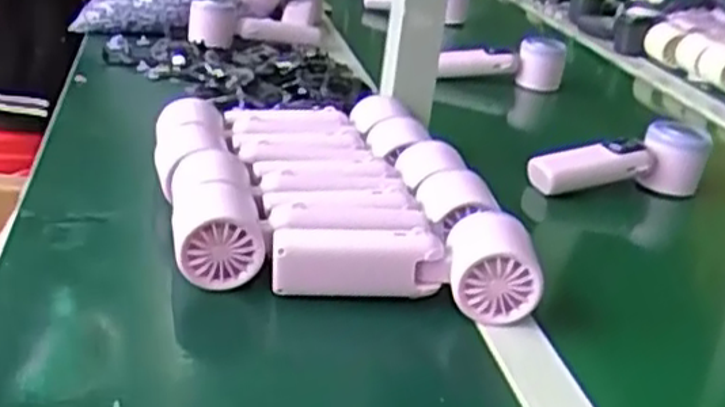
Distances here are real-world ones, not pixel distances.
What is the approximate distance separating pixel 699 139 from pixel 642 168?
0.196 ft

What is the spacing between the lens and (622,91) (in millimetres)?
1338

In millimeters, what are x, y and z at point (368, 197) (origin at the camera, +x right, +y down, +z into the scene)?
(4, -4, 595)

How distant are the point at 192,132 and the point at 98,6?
0.472 meters

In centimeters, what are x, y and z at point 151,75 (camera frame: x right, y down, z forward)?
(-23.1, -14.1, 94.7)

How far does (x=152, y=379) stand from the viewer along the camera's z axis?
47.2cm

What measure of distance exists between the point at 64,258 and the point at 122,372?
0.434 ft

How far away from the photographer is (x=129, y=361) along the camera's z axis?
1.590ft

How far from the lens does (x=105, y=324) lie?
20.21 inches

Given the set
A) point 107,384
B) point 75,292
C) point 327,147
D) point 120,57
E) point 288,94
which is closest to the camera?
point 107,384

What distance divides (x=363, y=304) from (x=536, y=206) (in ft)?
0.879

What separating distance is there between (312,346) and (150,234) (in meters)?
0.155

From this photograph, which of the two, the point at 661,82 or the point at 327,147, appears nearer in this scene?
the point at 327,147

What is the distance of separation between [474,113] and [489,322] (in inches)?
23.08

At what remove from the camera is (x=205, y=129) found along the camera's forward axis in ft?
2.180

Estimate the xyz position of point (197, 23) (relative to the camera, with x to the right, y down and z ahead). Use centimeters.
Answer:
(-19.4, -21.2, 102.1)

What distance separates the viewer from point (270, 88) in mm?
886

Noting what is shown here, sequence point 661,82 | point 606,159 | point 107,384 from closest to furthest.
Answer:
point 107,384 → point 606,159 → point 661,82

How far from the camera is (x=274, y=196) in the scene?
0.596 metres

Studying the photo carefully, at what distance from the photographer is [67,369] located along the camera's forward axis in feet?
1.528

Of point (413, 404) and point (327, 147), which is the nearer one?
point (413, 404)

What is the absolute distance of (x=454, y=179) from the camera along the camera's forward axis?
2.020 feet

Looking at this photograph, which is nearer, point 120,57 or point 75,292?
point 75,292
